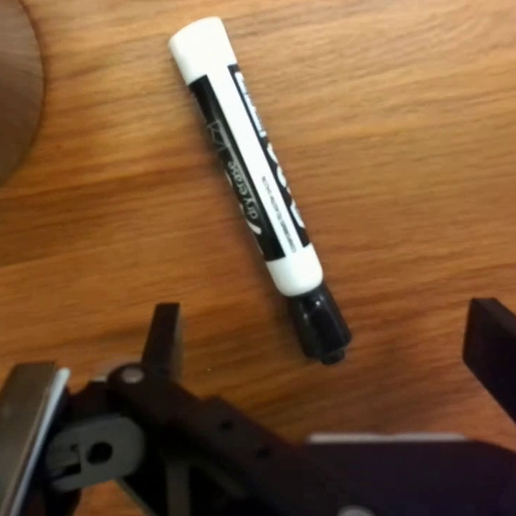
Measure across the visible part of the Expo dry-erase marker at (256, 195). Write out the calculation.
True size ~ 1.7 cm
Edge pixels: (239, 203), (287, 183)
Apparent size = sqrt((287 - 239)**2 + (203 - 183)**2) = 52 px
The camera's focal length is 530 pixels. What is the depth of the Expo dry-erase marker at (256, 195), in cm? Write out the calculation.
Distance = focal length * true size / apparent size = 530 * 1.7 / 52 = 17.3 cm
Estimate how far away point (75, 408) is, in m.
0.111
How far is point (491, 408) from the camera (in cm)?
20.3
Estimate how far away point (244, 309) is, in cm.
19.8
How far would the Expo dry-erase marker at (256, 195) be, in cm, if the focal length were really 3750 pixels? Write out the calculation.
Distance = focal length * true size / apparent size = 3750 * 1.7 / 52 = 122.6 cm
